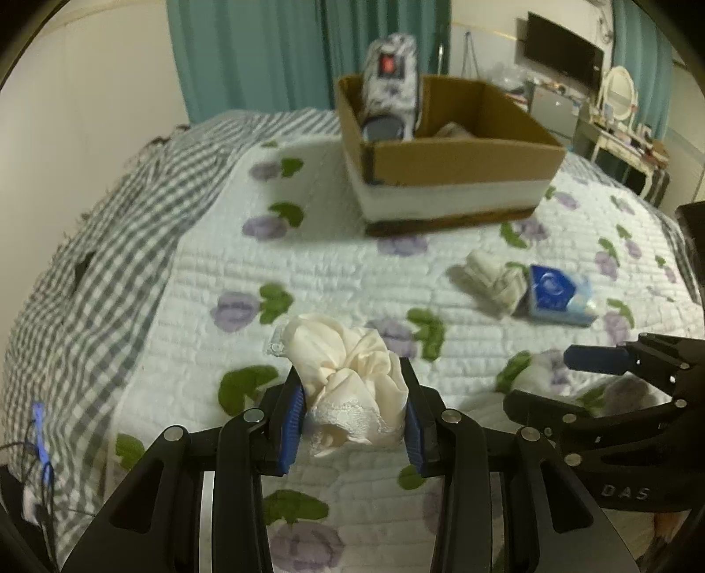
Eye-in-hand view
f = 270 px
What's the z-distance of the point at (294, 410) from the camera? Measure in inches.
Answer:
3.2 in
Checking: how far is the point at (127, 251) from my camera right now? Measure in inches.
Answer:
8.2 in
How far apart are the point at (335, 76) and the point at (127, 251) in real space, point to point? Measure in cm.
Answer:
214.1 cm
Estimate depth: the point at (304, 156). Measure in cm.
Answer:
33.1 cm
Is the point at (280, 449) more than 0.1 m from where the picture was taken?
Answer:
no
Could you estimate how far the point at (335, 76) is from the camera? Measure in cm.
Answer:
158.2 cm
